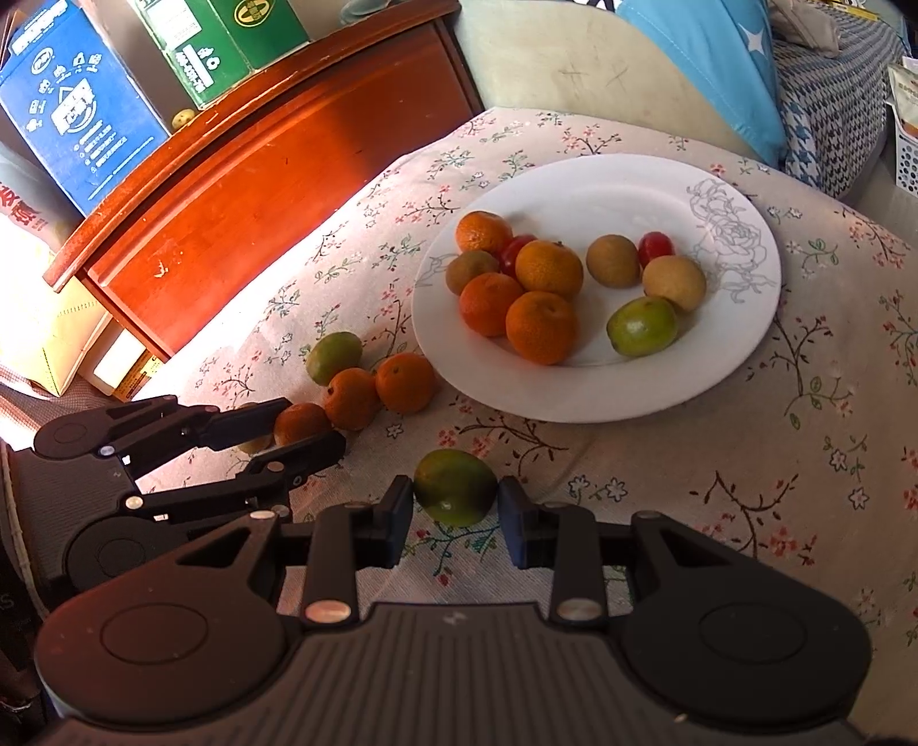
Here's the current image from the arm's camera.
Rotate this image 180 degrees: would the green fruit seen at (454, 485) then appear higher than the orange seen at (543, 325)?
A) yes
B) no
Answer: A) yes
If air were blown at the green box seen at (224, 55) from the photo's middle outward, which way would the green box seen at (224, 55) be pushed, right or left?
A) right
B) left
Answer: B) left
